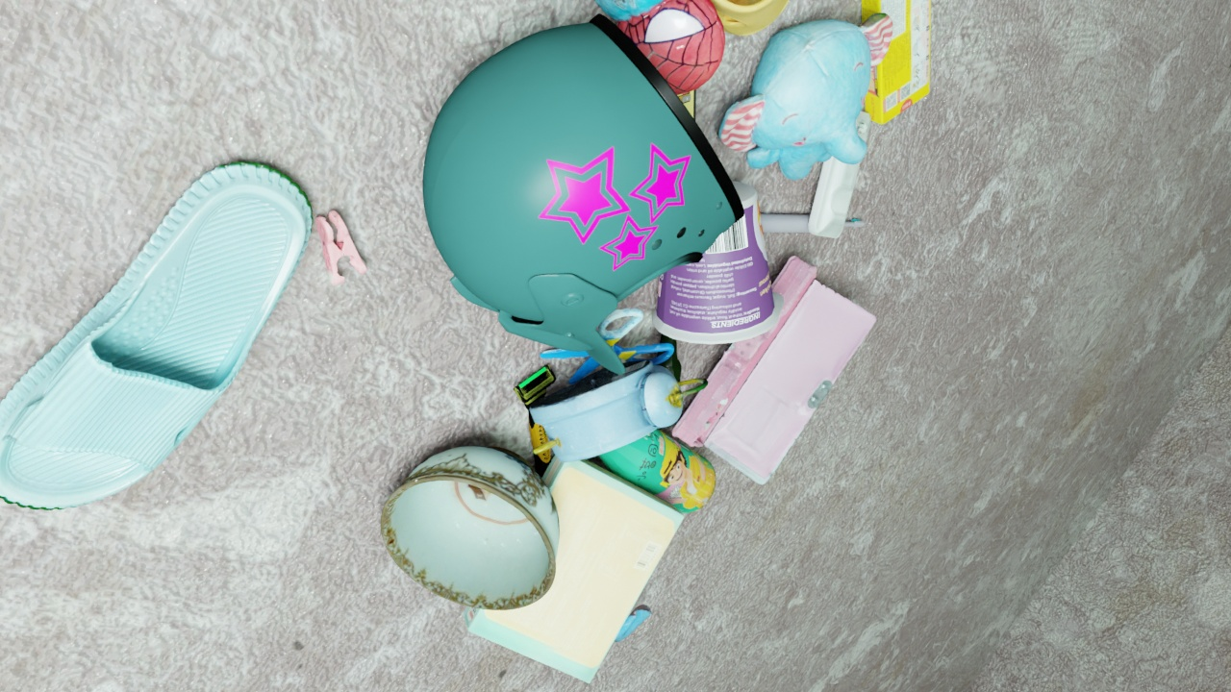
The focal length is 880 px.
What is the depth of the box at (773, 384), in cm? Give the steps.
Opposite edges: (815, 269), (694, 446)
Actual size across the line of sight ≈ 23.2 cm
Size in the image = √((815 - 694)² + (446 - 269)²) = 214 px
Depth = focal length · actual size / size in the image = 880 · 23.2 / 214 = 95.4 cm
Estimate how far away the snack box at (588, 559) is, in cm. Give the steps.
Opposite edges: (623, 480), (524, 655)
Actual size across the line of sight ≈ 19.9 cm
Size in the image = √((623 - 524)² + (655 - 480)²) = 201 px
Depth = focal length · actual size / size in the image = 880 · 19.9 / 201 = 87.1 cm
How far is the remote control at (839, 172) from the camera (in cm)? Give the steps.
Opposite edges: (860, 113), (830, 237)
Actual size across the line of sight ≈ 13.4 cm
Size in the image = √((860 - 830)² + (237 - 113)²) = 128 px
Depth = focal length · actual size / size in the image = 880 · 13.4 / 128 = 92.1 cm
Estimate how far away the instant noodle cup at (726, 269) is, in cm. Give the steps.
Opposite edges: (734, 182), (734, 342)
Actual size across the line of sight ≈ 14.9 cm
Size in the image = 342 - 182 = 160 px
Depth = focal length · actual size / size in the image = 880 · 14.9 / 160 = 82.0 cm
